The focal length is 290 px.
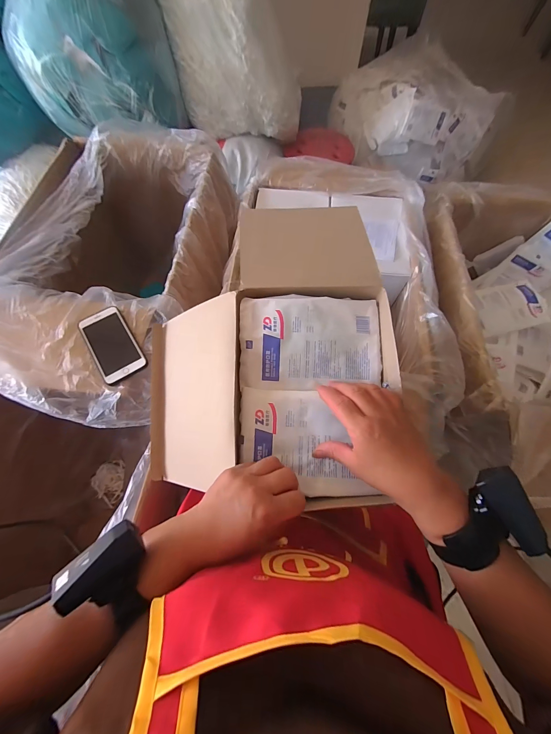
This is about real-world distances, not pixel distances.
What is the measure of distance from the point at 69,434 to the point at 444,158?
1.95m

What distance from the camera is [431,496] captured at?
0.27 metres

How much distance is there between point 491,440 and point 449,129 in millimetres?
1519

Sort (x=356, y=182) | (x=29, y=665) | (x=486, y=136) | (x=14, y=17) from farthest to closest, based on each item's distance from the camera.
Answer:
(x=486, y=136) → (x=14, y=17) → (x=356, y=182) → (x=29, y=665)

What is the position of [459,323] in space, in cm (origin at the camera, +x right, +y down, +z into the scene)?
(39.3, -9.3, 61.3)

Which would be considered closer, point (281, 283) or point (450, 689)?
point (450, 689)

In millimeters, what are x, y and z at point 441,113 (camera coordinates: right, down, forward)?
(741, -1136, 1283)

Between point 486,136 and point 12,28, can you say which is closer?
point 12,28

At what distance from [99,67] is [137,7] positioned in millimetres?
247

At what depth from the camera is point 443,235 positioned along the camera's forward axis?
28.79 inches

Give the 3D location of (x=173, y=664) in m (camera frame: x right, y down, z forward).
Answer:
(-0.061, 0.178, 0.171)

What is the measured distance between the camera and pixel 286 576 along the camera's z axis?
25.1 centimetres

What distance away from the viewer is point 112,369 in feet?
1.71

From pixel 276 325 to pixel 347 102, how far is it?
1750 millimetres

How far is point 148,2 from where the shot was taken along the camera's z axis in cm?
93.9

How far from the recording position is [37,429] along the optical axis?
0.70 meters

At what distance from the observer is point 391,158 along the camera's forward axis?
1.41 meters

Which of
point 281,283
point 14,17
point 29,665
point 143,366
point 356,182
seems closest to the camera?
point 29,665

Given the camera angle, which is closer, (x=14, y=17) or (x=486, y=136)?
(x=14, y=17)

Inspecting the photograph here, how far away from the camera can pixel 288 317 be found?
0.38 meters

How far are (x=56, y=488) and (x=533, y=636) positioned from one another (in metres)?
0.99

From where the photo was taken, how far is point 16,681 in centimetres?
22.3

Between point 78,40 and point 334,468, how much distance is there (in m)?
1.38
